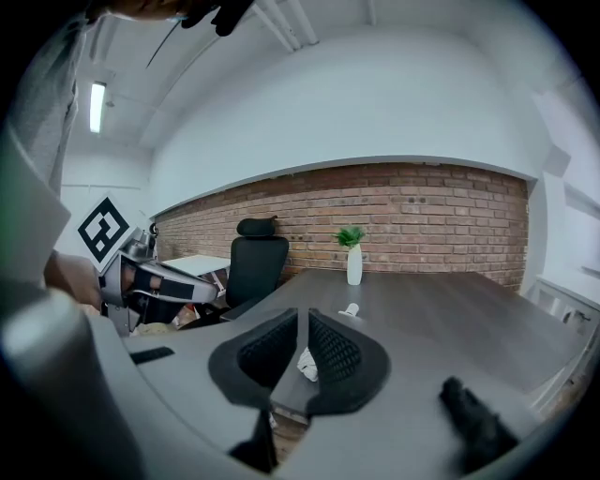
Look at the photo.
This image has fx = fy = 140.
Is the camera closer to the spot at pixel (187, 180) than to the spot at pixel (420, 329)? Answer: No
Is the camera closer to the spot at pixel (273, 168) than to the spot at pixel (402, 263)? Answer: No
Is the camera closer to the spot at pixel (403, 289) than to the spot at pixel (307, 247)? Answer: Yes
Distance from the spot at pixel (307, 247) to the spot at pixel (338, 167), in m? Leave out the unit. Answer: 0.581
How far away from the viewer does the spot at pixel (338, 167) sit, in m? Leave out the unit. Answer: 0.853
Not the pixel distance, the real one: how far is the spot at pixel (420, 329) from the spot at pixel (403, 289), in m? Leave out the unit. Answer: 0.288
